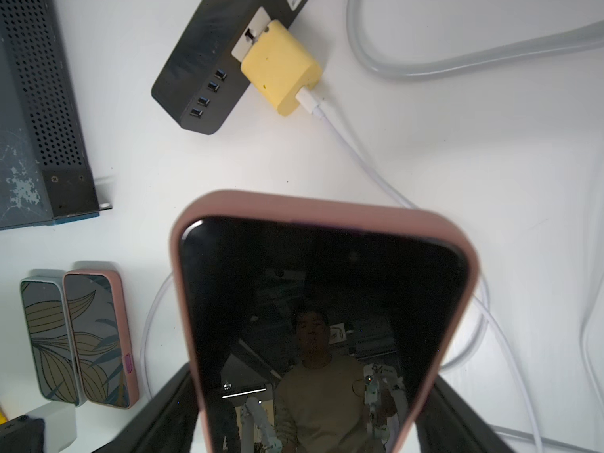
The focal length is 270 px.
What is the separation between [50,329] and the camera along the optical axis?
1.052 ft

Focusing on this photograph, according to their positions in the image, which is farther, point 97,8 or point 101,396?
point 101,396

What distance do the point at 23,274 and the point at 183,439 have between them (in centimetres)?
40.2

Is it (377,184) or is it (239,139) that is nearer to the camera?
(377,184)

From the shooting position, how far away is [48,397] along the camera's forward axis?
34.0cm

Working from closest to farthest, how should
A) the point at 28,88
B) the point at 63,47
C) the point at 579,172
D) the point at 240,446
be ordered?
the point at 240,446 → the point at 579,172 → the point at 28,88 → the point at 63,47

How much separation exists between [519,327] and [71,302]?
43.3cm

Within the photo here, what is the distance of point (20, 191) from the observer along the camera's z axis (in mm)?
253

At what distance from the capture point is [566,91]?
0.544 ft

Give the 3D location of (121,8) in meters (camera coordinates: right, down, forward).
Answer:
(-0.167, -0.189, 0.247)

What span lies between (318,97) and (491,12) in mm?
123

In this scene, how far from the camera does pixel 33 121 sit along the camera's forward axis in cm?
24.1

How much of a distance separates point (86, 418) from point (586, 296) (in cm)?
52.3

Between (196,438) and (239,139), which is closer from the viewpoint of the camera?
(239,139)

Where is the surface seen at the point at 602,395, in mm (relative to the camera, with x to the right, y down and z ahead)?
(209, 109, 183)

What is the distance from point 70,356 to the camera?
0.317 metres

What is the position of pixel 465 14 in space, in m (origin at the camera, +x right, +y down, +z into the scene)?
(0.109, -0.132, 0.175)

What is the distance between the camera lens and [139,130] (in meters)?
0.260

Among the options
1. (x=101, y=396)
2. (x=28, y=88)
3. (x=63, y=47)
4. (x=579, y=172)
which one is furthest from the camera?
(x=101, y=396)

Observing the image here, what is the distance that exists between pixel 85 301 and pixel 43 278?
0.068m

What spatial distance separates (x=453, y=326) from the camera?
0.235 feet

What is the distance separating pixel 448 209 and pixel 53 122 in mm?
358

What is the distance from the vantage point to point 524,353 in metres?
0.193
